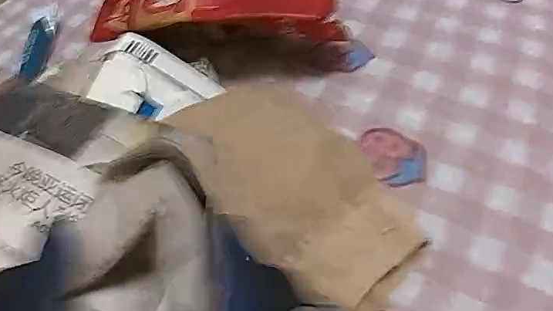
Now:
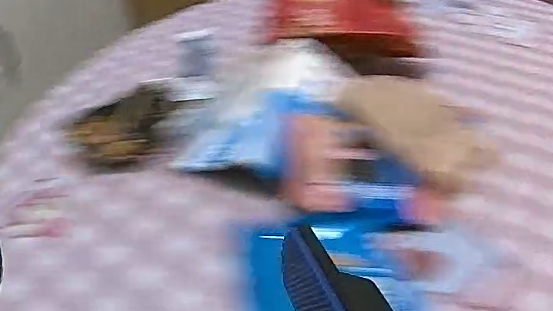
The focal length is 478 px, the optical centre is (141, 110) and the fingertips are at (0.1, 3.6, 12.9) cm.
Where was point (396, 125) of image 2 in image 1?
[256, 197]
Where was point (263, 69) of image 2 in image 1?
[63, 91]
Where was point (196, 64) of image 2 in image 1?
[31, 66]
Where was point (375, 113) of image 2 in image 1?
[218, 174]
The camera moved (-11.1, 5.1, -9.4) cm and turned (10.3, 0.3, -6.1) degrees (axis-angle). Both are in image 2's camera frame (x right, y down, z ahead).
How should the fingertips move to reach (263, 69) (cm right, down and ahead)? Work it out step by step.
In image 1: (63, 91)
Lens distortion: small
With the camera's turn undone = (63, 91) rotated by (-10.3, -0.3, 6.1) degrees = (58, 169)
Parallax in x = 58 - 263 = -205 px
Pixels from centre = 58 - 141 = -83 px
Depth = (focal length · move right - pixels from centre · move ahead) / parallax = (478 · (-11.1) - (-83) · (-9.4)) / (-205) = (-5305.8 - 780.2) / (-205) = -6086 / (-205) = 29.7 cm
Right of the camera ≈ 7.8 cm
Down from the camera ≈ -2.6 cm
Offset = (right, down, depth) - fingertips = (7.8, -2.6, 29.7) - (0.1, 3.6, 12.9) = (7.7, -6.2, 16.8) cm
If I closed now, would that point be between the fingertips? no
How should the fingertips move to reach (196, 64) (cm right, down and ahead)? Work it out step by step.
In image 1: (31, 66)
Lens distortion: small
With the camera's turn undone = (31, 66) rotated by (-10.3, -0.3, 6.1) degrees = (29, 140)
Parallax in x = 29 - 196 = -167 px
Pixels from centre = 29 - 141 = -112 px
Depth = (focal length · move right - pixels from centre · move ahead) / parallax = (478 · (-11.1) - (-112) · (-9.4)) / (-167) = (-5305.8 - 1052.8) / (-167) = -6358.6 / (-167) = 38.1 cm
Right of the camera = (x - centre x) · depth / focal length = (196 - 141) · 38.1 / 478 = 4.4 cm
Down from the camera = (y - centre y) · depth / focal length = (64 - 110) · 38.1 / 478 = -3.7 cm
Offset = (right, down, depth) - fingertips = (4.4, -3.7, 38.1) - (0.1, 3.6, 12.9) = (4.3, -7.3, 25.2) cm
If I closed now, would that point be between the fingertips? no
